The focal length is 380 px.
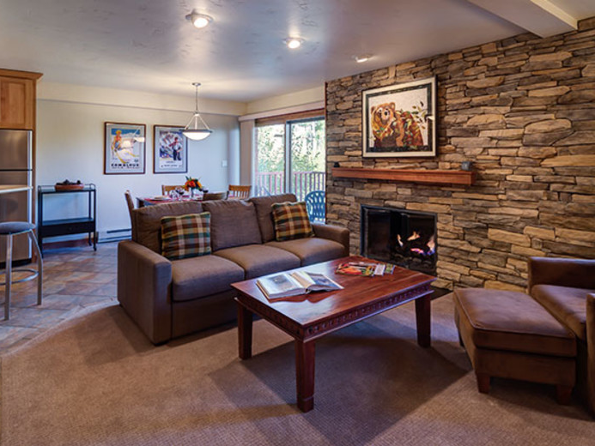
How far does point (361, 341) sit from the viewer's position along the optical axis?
108 inches

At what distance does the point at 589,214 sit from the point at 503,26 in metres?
1.71

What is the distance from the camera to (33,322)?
2956 millimetres

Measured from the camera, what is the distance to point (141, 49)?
12.6ft

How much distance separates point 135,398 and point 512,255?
337 centimetres

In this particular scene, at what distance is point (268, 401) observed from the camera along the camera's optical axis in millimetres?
2010

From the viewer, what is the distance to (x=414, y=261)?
15.1 feet

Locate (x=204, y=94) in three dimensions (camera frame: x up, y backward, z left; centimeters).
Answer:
(223, -654, 161)

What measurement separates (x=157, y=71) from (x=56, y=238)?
10.2 feet

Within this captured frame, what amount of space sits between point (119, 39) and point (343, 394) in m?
3.60

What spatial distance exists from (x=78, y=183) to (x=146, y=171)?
1.24 meters

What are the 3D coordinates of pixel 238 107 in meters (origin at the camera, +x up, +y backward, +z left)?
(2.25, -7.37, 1.16)

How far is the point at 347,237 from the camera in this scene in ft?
13.2

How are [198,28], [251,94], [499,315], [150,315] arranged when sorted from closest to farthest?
[499,315] < [150,315] < [198,28] < [251,94]

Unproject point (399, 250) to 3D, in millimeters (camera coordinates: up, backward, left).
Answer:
(-335, -4737, -1262)

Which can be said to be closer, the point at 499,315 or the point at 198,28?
the point at 499,315

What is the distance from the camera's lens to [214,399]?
6.65ft

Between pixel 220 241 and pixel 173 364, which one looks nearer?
pixel 173 364

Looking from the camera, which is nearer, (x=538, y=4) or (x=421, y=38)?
(x=538, y=4)

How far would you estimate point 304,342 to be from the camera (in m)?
1.91

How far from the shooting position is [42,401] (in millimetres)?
1965

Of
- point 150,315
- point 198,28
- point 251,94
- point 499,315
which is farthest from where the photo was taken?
point 251,94

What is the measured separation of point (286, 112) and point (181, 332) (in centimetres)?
457
